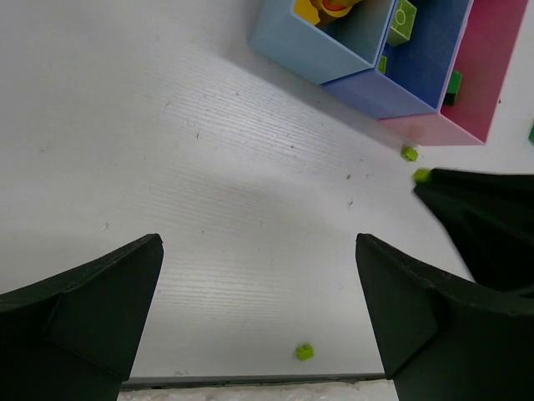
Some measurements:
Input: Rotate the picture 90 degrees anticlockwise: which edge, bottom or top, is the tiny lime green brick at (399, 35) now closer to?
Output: top
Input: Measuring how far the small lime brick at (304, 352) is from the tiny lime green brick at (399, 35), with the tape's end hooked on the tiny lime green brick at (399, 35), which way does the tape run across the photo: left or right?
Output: left
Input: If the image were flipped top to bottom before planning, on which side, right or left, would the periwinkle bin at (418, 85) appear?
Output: right
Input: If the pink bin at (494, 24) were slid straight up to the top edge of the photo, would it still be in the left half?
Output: no
